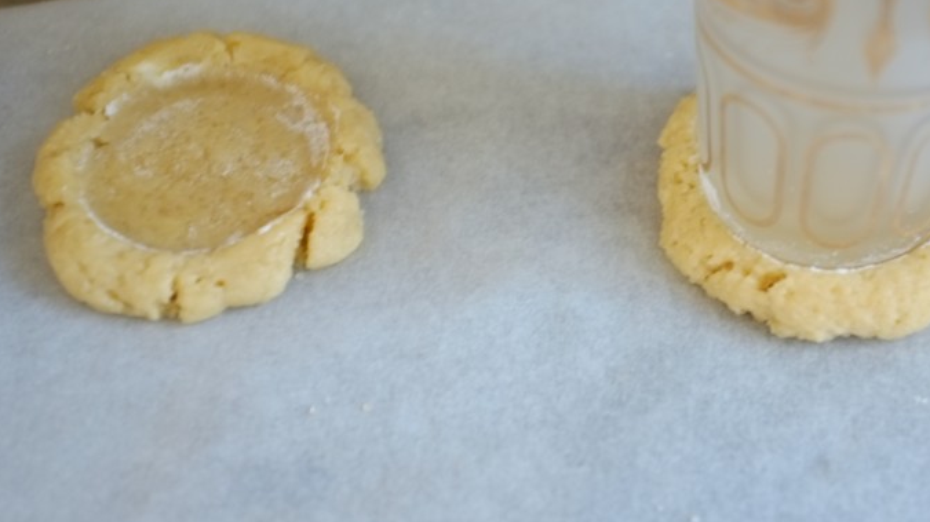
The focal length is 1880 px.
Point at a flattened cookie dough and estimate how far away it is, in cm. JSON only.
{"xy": [205, 176], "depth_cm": 36.6}
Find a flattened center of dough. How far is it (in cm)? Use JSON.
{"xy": [207, 160], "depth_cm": 36.8}
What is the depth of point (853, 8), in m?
0.30
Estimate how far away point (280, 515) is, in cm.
33.2
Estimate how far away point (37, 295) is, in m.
0.36
